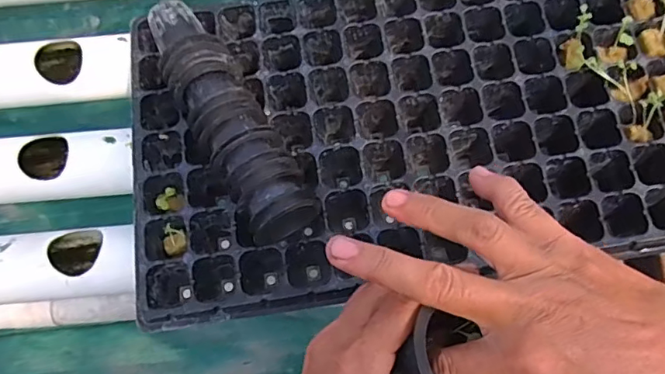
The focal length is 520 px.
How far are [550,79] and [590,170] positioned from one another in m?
0.082

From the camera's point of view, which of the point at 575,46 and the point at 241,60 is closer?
the point at 575,46

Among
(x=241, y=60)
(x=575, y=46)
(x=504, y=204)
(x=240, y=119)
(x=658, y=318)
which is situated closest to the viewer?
(x=658, y=318)

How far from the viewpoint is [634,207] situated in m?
0.382

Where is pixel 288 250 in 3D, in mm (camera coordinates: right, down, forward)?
(-32, 48, 391)

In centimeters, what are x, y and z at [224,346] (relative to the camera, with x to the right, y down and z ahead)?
(-26.3, 39.8, 129.5)

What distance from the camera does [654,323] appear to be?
7.48 inches

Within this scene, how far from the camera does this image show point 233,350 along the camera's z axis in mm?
1294

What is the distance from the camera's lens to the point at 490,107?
44.3 centimetres

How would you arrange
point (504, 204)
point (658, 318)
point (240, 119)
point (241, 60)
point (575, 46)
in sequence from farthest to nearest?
point (241, 60) > point (575, 46) > point (240, 119) > point (504, 204) > point (658, 318)

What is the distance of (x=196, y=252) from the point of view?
16.08 inches

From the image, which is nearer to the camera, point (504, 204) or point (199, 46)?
point (504, 204)

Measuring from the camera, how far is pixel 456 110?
444mm

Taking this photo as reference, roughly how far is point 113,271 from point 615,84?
44.4 cm

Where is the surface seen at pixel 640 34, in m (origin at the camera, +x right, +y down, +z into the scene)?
(0.260, -0.128, 0.429)

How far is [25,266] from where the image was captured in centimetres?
44.8

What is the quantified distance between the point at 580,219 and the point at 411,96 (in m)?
0.164

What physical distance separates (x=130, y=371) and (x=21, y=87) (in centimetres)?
98.1

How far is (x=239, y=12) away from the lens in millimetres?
473

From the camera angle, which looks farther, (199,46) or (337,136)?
(337,136)

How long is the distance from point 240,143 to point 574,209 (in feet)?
0.841

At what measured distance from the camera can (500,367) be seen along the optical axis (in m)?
0.198

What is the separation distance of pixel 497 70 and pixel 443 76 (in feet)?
0.154
